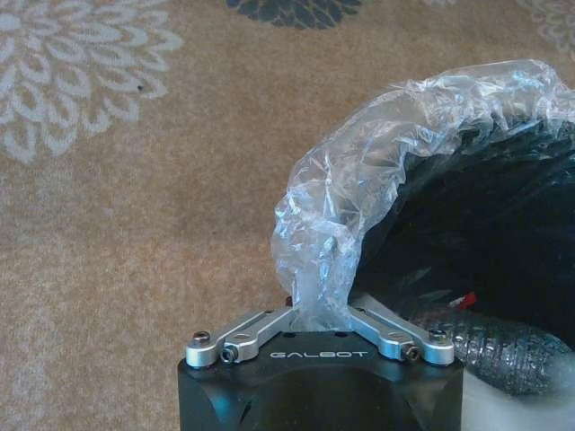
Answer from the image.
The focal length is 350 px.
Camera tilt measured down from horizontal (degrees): 64
